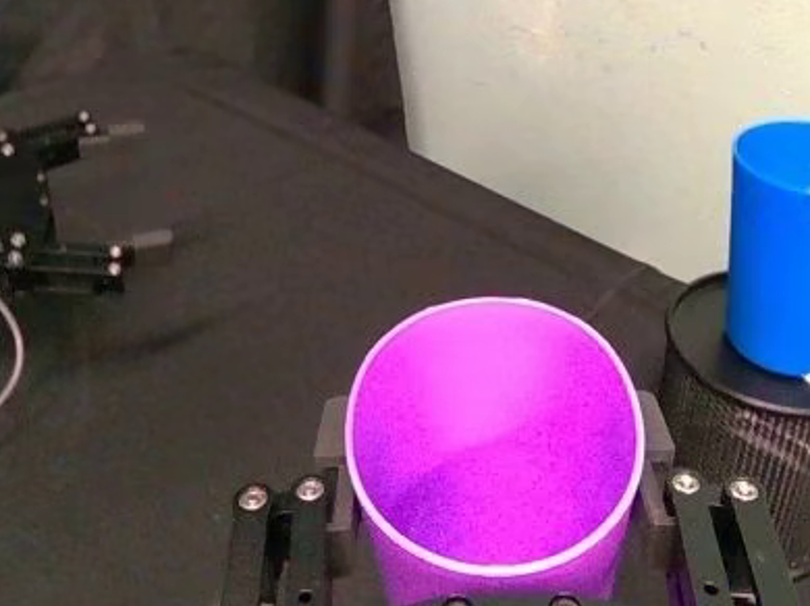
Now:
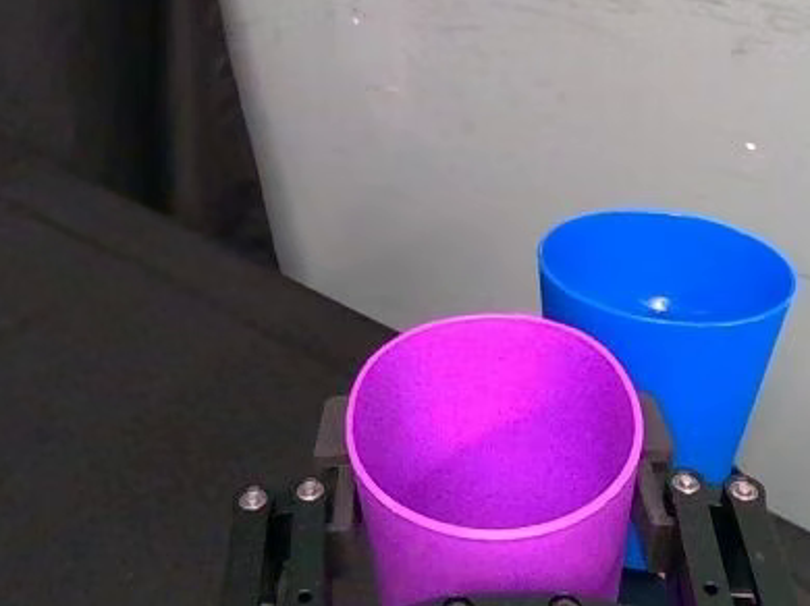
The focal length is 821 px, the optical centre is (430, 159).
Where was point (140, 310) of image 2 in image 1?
[345, 192]
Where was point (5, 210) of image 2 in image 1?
[215, 107]
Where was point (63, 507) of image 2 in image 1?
[314, 323]
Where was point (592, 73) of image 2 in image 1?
[732, 26]
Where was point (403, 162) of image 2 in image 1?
[540, 98]
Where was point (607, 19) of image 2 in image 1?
out of view
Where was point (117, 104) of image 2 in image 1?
[289, 28]
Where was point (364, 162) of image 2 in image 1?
[501, 96]
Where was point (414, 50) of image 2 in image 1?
out of view
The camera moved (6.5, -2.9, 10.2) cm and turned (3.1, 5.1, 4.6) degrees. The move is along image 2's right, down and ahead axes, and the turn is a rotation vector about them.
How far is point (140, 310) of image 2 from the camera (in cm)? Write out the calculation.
Same point in image 1: (345, 192)
Lens distortion: small
Corrected for the turn = (345, 192) rotated by (-3.1, -5.1, -4.6) degrees = (275, 247)
Shift in x = 275 - 140 = 135 px
Pixels from centre = 275 - 430 = -155 px
Depth = (focal length · move right - pixels from centre · move ahead) / shift = (821 · 6.5 - (-155) · 10.2) / 135 = (5336.5 - (-1581)) / 135 = 6917.5 / 135 = 51.2 cm
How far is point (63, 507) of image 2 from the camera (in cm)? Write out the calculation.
Same point in image 1: (314, 323)
Lens distortion: small
Corrected for the turn = (314, 323) rotated by (-3.1, -5.1, -4.6) degrees = (252, 385)
Shift in x = 252 - 63 = 189 px
Pixels from centre = 252 - 430 = -178 px
Depth = (focal length · move right - pixels from centre · move ahead) / shift = (821 · 6.5 - (-178) · 10.2) / 189 = (5336.5 - (-1815.6)) / 189 = 7152.1 / 189 = 37.8 cm
